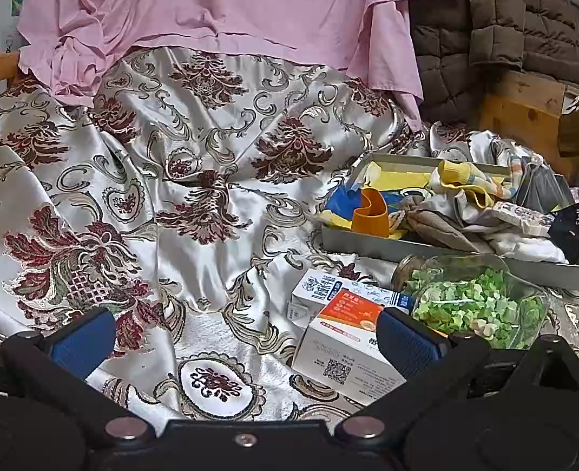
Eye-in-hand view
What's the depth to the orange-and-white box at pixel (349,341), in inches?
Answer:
The camera is 11.4 inches from the orange-and-white box at pixel (349,341).
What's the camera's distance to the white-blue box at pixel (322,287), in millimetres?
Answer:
Looks like 403 millimetres.
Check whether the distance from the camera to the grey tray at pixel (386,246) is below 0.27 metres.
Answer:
no
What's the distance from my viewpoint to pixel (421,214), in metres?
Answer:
0.491 metres from the camera.
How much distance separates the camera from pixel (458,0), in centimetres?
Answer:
Roughly 84.6 centimetres.
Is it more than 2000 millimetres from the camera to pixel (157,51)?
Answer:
no
